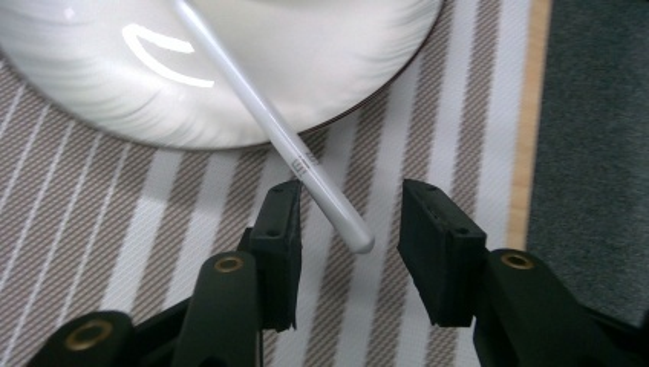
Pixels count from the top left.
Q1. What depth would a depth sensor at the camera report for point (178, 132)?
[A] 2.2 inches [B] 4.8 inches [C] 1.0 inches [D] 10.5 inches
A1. [B] 4.8 inches

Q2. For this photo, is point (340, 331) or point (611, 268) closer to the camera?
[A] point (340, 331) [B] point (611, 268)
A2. [A] point (340, 331)

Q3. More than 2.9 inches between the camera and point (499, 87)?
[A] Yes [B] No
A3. [A] Yes

